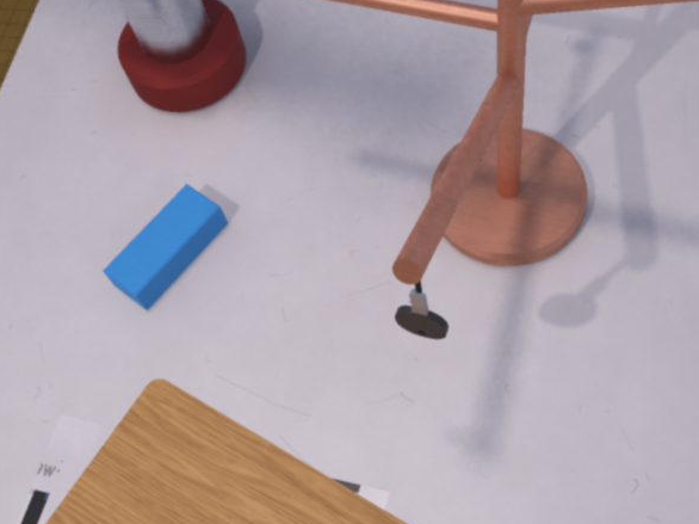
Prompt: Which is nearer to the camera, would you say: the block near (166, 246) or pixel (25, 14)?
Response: the block near (166, 246)

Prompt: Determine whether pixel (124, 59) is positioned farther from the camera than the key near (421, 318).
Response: yes

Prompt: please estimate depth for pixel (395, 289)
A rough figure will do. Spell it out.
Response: twenty-four inches

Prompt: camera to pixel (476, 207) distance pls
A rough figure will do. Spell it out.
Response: twenty-four inches

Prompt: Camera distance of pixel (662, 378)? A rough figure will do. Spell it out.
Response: twenty-two inches

